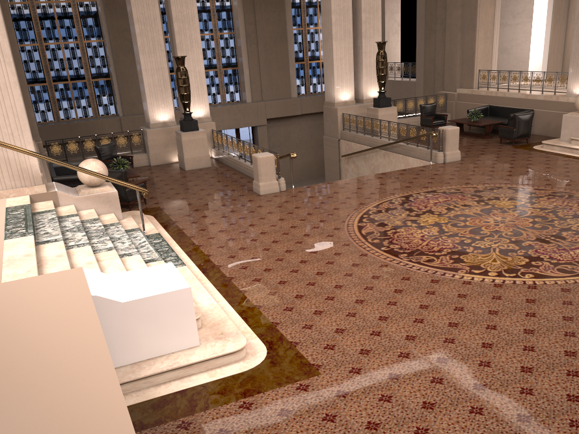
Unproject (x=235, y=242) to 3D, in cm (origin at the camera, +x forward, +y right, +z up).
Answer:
(943, -88, -43)

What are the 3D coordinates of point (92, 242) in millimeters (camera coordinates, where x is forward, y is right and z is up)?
(8085, -2750, -356)

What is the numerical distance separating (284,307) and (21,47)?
726 inches

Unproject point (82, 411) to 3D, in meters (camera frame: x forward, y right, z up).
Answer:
(3.50, -1.29, -1.21)

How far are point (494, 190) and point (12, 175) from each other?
8.75m

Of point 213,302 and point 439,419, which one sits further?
point 213,302

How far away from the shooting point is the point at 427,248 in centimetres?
857

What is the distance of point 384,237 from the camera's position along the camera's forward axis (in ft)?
30.1

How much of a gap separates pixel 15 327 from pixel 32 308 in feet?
1.18

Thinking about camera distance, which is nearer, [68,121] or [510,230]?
[510,230]

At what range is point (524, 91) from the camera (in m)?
18.0

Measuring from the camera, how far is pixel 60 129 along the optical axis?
21421 mm

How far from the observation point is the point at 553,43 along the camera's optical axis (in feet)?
70.4

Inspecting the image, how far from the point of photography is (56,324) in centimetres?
473

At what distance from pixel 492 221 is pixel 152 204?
6.81 meters

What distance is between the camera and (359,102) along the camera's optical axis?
19.1 meters

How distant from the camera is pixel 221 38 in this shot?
2395 centimetres

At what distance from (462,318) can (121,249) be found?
185 inches

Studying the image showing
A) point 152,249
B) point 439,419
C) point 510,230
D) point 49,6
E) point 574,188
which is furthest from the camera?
point 49,6

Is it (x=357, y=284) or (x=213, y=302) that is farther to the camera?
(x=357, y=284)

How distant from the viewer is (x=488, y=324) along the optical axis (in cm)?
615

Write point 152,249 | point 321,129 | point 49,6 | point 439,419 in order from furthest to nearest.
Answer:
point 321,129
point 49,6
point 152,249
point 439,419

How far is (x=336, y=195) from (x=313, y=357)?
6.40 metres
